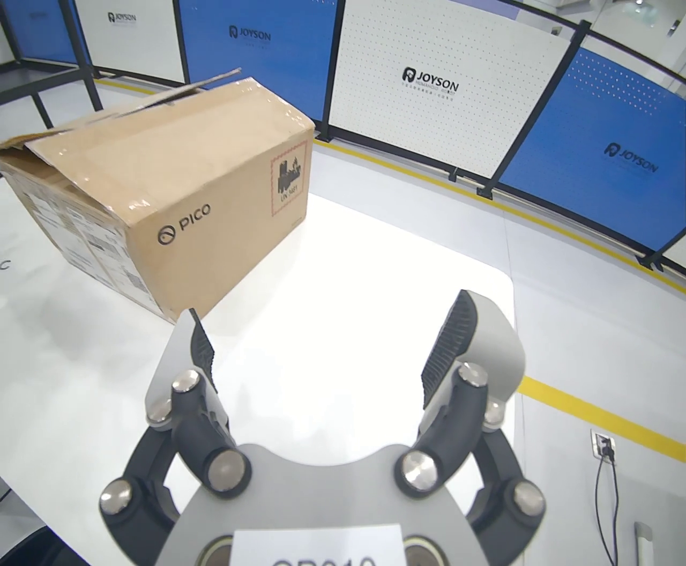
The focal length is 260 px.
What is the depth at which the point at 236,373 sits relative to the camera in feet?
0.99

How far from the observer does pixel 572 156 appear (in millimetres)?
1691

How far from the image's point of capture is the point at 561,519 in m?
0.79

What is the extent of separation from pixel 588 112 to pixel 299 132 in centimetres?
226.9

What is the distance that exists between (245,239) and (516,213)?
2310 mm

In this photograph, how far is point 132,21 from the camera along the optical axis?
215.2cm

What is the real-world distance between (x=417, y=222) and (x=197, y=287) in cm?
161.0

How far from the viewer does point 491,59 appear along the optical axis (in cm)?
153.7

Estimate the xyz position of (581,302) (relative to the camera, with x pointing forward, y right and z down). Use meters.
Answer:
(1.441, 1.483, 0.086)

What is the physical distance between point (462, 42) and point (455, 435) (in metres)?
2.36

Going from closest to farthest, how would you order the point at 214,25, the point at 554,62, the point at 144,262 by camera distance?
1. the point at 144,262
2. the point at 554,62
3. the point at 214,25

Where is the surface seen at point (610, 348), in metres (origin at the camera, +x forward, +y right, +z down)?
(1.262, 1.478, 0.317)

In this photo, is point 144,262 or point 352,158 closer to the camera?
point 144,262

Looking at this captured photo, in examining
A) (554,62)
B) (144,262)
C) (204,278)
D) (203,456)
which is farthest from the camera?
(554,62)

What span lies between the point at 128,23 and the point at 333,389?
376.4 centimetres

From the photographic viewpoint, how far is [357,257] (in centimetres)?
43.9

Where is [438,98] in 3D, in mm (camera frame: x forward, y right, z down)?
(1812, 797, -1390)

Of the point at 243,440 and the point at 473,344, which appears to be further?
the point at 243,440

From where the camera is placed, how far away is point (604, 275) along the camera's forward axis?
1632 millimetres

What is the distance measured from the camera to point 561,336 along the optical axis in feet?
4.14

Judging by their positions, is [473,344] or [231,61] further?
[231,61]

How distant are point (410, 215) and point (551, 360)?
111.1 cm

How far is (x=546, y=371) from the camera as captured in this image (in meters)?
1.12
